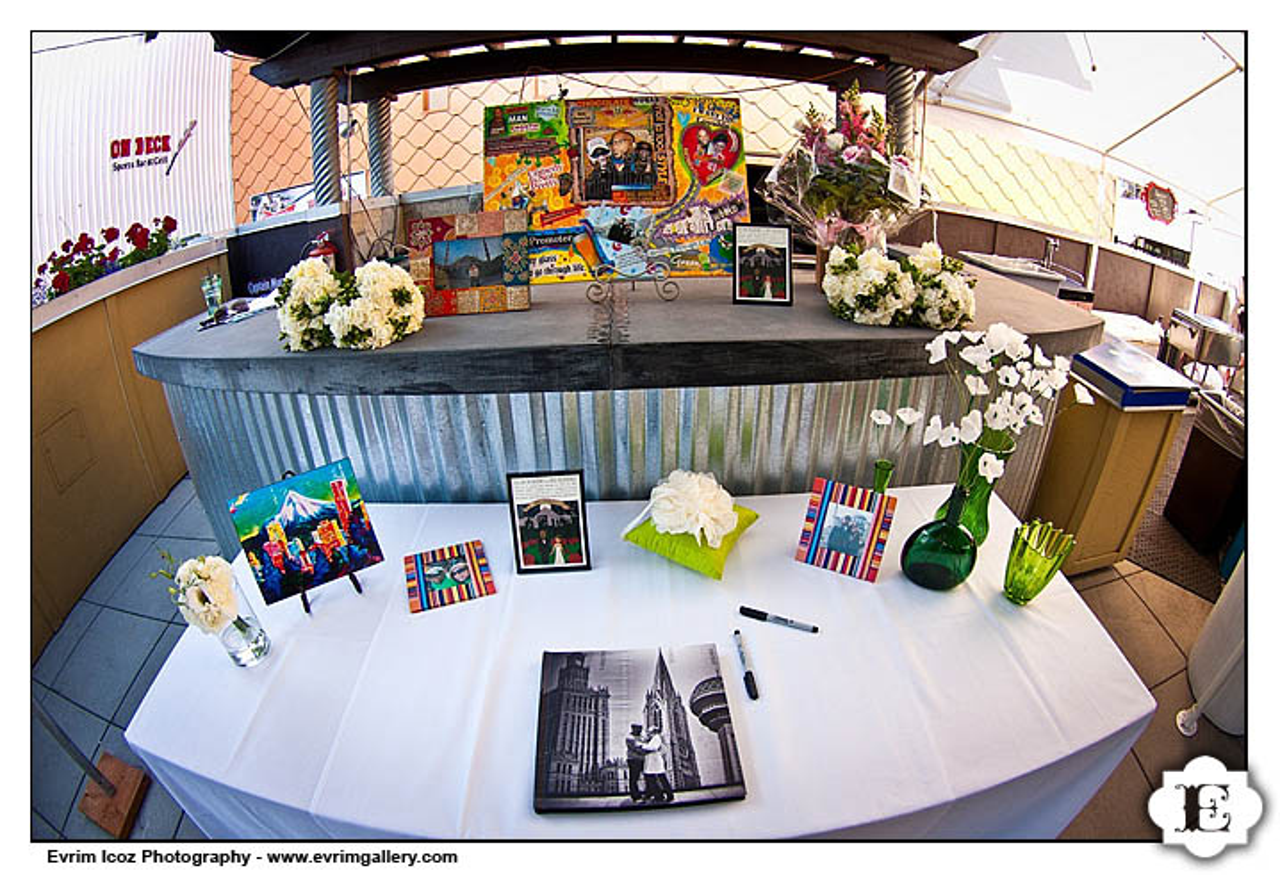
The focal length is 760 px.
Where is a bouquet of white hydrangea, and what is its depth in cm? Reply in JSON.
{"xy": [899, 289], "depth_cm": 158.2}
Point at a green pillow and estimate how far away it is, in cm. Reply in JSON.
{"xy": [690, 544], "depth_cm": 141.9}
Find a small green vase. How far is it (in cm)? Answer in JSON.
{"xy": [979, 482], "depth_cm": 133.3}
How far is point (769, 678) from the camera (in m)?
1.199
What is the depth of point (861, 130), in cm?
170.6
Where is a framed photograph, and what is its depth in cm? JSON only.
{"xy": [633, 731], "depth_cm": 112.6}
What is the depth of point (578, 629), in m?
1.294
